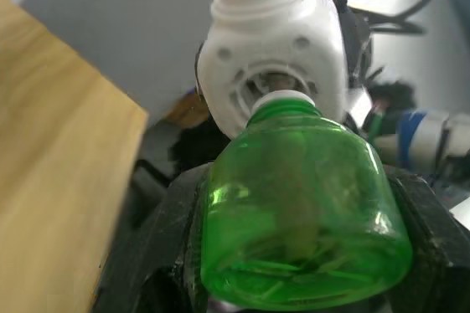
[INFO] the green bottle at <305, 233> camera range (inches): 2.3
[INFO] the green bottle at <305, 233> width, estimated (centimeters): 3.9
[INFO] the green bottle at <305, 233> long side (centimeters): 5.6
